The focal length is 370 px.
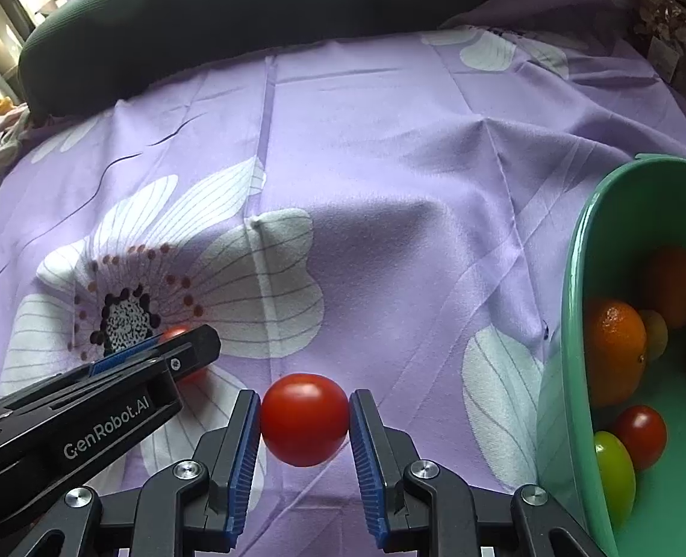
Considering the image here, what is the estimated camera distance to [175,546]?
0.159ft

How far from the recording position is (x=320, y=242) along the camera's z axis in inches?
7.07

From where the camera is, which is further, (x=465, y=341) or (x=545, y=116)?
(x=545, y=116)

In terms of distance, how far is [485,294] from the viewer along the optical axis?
143 millimetres

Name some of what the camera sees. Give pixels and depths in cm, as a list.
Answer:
- smooth round red tomato [303,419]: 10.5 cm

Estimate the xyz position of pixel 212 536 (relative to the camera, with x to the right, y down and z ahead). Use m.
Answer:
(-0.025, 0.052, 0.058)

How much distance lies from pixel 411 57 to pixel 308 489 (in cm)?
37.1

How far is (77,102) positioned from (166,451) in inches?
22.44

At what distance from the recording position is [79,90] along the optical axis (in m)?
0.420

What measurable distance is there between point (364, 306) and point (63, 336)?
0.626ft

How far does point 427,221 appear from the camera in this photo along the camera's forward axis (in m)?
0.172

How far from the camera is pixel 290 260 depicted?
181mm

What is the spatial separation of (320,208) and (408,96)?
16.3 cm

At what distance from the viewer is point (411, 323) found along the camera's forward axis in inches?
6.20

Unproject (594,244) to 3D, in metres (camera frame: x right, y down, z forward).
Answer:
(0.088, -0.013, 0.108)

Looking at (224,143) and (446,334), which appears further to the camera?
(224,143)

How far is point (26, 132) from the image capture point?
0.429 metres

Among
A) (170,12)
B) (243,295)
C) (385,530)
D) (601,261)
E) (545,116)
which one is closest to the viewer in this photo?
(385,530)
